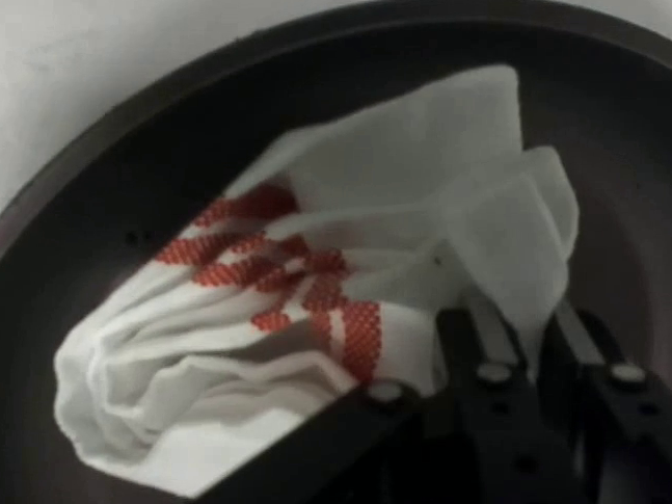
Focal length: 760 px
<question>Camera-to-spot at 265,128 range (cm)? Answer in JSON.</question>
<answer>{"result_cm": 24.4}</answer>
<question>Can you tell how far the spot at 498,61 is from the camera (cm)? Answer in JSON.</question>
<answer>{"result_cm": 23.4}</answer>
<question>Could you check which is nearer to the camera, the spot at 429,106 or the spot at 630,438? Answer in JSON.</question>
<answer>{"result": "spot at 630,438"}</answer>
